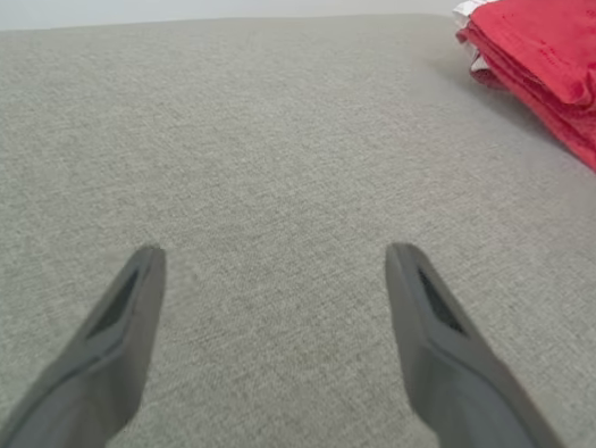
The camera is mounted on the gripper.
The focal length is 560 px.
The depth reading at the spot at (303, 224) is 203mm.
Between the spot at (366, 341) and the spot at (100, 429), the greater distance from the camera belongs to the spot at (366, 341).
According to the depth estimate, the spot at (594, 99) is 310mm from the camera.
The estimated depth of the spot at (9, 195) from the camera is 174mm.
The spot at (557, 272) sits 224mm from the camera.
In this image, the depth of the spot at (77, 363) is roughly 75mm.
